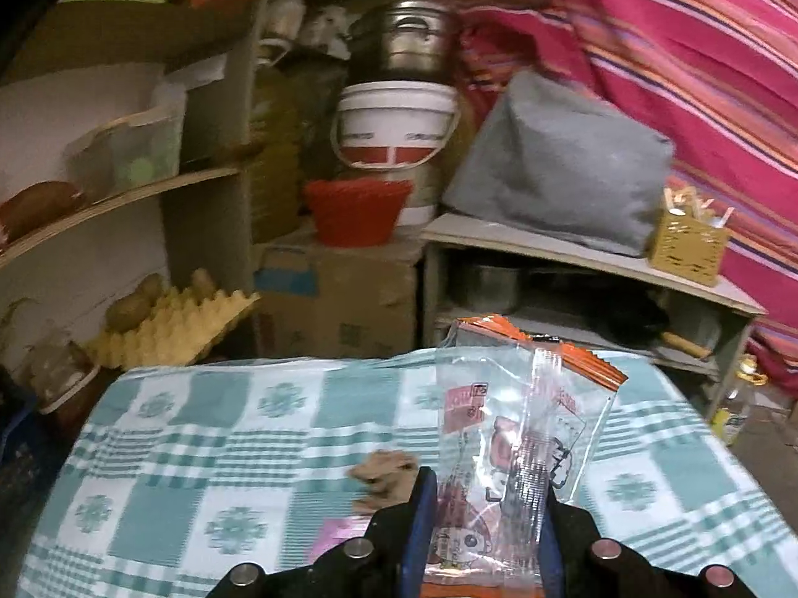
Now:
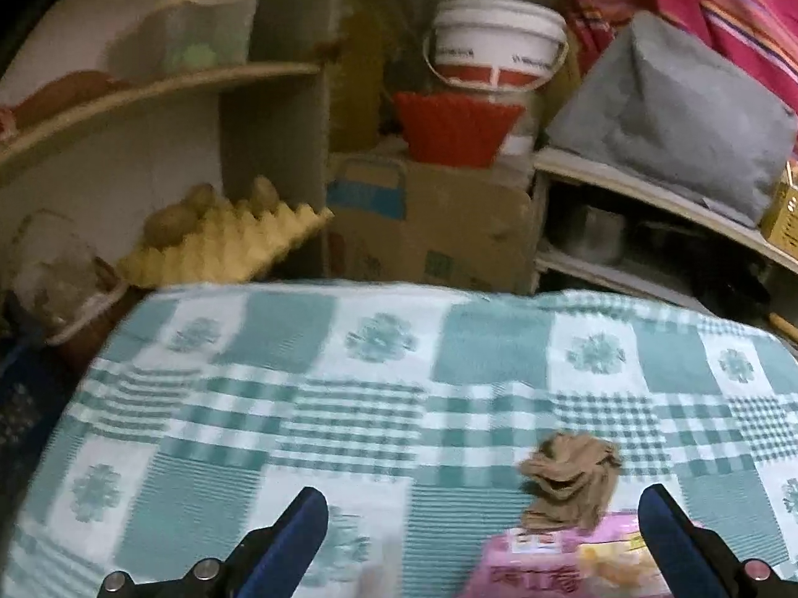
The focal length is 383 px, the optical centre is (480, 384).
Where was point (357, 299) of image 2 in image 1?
[266, 374]
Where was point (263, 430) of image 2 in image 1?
[204, 465]
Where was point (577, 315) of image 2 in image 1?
[423, 368]
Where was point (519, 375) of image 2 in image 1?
[373, 417]
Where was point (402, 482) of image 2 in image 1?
[289, 491]
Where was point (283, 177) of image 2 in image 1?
[219, 263]
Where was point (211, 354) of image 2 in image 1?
[169, 418]
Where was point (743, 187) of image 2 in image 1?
[621, 221]
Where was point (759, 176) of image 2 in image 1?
[636, 208]
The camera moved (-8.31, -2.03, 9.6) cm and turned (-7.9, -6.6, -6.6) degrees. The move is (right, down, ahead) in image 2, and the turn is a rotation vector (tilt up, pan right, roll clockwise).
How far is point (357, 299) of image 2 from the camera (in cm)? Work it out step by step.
Match in image 1: (266, 374)
Lens distortion: too large to triangulate
Estimated depth ≈ 27.1 cm
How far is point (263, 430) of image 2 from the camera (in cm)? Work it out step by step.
Match in image 1: (204, 465)
Lens distortion: too large to triangulate
Estimated depth ≈ 19.0 cm
